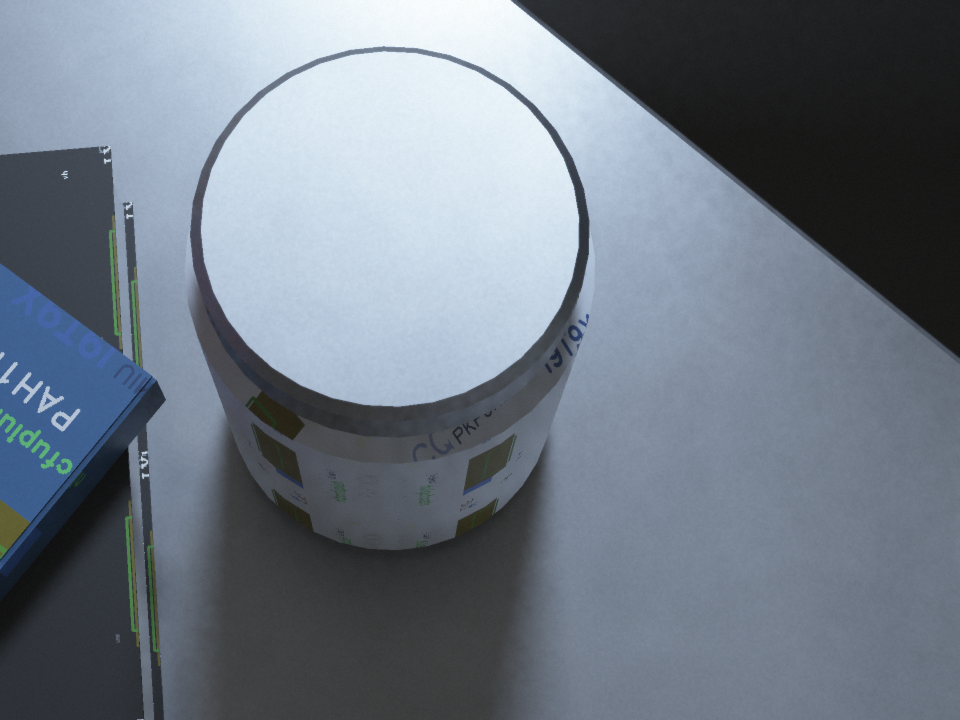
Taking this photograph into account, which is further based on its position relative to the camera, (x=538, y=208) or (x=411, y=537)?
(x=411, y=537)

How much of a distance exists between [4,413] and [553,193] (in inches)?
4.75

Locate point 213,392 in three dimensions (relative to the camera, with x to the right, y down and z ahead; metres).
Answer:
(-0.060, 0.007, 0.398)

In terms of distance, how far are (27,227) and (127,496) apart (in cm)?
6.2

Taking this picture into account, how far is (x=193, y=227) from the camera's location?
29.3 cm

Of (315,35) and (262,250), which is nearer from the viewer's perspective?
(262,250)

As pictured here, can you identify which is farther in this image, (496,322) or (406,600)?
(406,600)

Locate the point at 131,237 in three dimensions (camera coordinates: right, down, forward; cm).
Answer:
(-8.0, -2.8, 40.6)

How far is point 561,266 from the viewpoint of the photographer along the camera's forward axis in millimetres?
293

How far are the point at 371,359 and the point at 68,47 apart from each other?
0.563ft

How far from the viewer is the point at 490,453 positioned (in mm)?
317

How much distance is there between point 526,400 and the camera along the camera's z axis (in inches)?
12.01

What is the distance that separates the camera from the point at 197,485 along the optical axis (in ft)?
1.28

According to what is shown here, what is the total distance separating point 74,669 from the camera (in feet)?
1.13

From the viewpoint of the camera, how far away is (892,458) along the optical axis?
0.40 m

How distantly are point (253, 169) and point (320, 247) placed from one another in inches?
0.70

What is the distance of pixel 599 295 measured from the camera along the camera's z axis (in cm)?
40.8
